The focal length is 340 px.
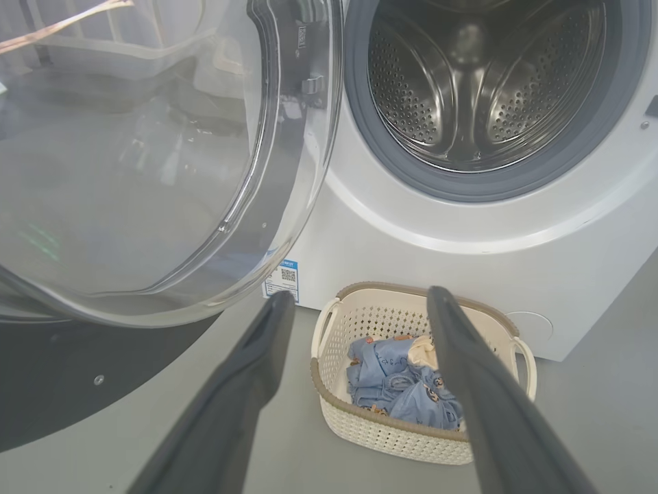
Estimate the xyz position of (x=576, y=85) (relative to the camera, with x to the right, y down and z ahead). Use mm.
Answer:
(285, -188, 354)

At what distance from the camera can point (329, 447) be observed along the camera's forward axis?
0.478m

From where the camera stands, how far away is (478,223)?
1.529ft

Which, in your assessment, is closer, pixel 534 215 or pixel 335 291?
pixel 534 215

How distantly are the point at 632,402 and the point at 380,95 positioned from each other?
667 mm

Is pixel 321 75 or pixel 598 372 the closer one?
pixel 321 75

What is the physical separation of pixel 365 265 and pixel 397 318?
109 mm

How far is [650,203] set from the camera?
365 mm

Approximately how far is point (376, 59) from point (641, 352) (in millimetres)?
755

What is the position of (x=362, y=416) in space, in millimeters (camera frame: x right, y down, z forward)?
(37, 189, 378)

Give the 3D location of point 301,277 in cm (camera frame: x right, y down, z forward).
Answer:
(-4.8, 5.4, 59.9)

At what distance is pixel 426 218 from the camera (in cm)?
48.3

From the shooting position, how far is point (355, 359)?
1.849 feet

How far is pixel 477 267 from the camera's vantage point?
48.9 centimetres

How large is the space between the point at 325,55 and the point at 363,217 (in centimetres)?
21.5

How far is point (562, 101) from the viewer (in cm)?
36.9

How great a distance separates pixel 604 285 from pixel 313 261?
443 millimetres

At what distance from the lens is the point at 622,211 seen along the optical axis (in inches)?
14.97

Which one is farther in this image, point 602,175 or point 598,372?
point 598,372

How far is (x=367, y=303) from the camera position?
55.9 cm

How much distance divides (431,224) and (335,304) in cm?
18.4
